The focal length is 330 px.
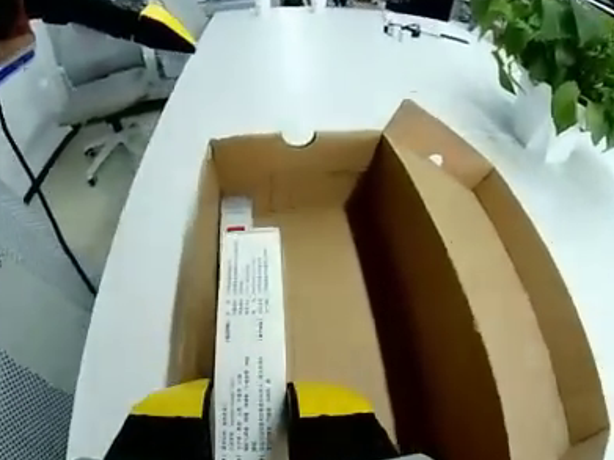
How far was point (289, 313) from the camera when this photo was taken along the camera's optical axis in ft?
0.830

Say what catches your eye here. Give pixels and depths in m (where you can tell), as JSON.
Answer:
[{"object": "shoe box", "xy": [454, 291], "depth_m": 0.180}, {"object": "plant", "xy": [572, 55]}, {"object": "white carton", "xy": [250, 354], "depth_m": 0.117}]

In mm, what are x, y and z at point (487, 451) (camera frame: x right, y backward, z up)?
(98, -122, -109)

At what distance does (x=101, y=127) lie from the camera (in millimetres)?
1885

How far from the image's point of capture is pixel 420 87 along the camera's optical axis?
0.599 meters

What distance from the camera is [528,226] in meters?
0.277

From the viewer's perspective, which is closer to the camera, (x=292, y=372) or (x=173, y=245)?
(x=292, y=372)

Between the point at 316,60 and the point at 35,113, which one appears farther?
the point at 35,113

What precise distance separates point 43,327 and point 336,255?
26.2cm

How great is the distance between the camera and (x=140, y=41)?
177 millimetres

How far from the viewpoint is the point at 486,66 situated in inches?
31.29

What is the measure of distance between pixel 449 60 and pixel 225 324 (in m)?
0.936

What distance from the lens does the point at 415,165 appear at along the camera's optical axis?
0.858 feet

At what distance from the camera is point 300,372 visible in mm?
221

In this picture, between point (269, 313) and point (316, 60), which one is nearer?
point (269, 313)

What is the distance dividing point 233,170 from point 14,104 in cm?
181.7

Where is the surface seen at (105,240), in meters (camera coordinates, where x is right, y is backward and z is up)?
(-0.874, -1.259, -0.046)

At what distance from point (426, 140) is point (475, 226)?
0.302 feet
